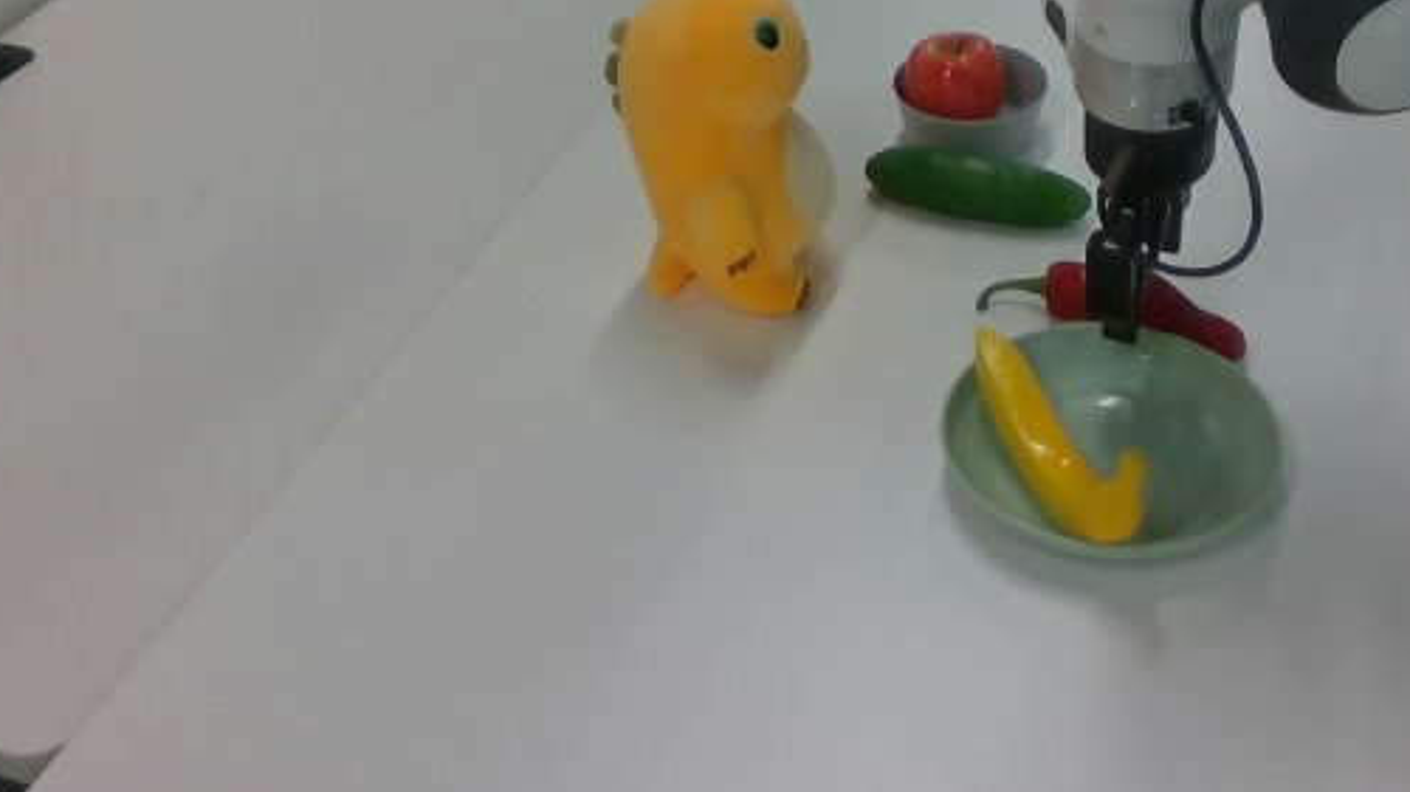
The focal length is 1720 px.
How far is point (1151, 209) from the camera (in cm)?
100.6
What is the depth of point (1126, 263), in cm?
98.1
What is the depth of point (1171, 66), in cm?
90.7
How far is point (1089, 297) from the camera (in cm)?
101.4
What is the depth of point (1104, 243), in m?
0.984
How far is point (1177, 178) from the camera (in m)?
0.975
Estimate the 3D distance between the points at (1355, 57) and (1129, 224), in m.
0.216
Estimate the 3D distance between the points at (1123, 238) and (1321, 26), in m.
0.215
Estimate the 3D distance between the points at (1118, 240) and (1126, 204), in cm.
2.4
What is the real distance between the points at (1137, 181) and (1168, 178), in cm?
1.7
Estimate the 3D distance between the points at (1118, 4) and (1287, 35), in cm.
10.0
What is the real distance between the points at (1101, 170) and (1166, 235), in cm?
13.6
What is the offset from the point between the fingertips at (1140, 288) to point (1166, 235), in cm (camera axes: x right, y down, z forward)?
1.9, -3.4, 1.2
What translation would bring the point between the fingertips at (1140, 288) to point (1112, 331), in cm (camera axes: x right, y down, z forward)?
-2.5, 2.5, -3.8
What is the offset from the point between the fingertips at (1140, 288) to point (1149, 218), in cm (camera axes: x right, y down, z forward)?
-1.4, -4.4, -8.8
